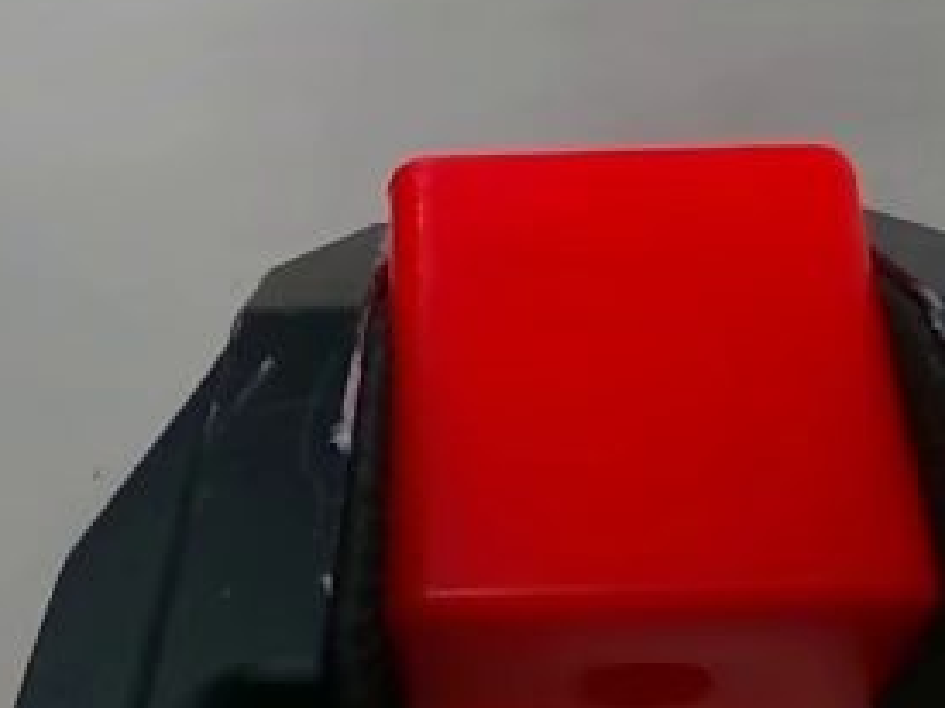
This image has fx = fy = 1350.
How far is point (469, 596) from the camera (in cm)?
6.8
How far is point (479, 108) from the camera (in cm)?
12.1
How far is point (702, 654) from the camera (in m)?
0.071
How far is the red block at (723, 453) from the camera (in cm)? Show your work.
True span ≈ 2.8 cm
Edges: (393, 453), (905, 453)
Apparent span = 905 - 393 = 512 px
Depth = focal length × true span / apparent span = 1350 × 2.8 / 512 = 7.4 cm
